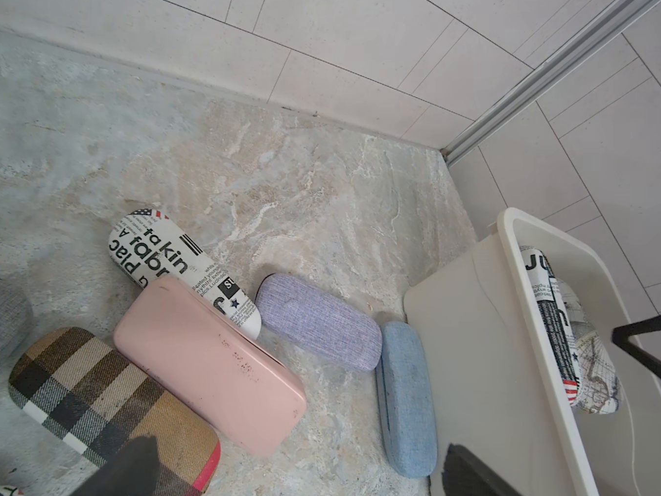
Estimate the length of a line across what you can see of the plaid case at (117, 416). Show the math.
Actual size ≈ 15.7 cm
Edge pixels: (27, 350), (208, 484)
Size in pixels = √((208 − 27)² + (484 − 350)²) = 225 px
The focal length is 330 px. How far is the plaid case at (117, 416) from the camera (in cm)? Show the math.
Distance from the camera = focal length × actual size / size in pixels = 330 × 15.7 / 225 = 23.0 cm
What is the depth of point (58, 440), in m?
0.239
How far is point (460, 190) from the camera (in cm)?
73.2
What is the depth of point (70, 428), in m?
0.222
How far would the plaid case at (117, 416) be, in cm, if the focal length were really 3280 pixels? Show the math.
Distance from the camera = focal length × actual size / size in pixels = 3280 × 15.7 / 225 = 228.9 cm
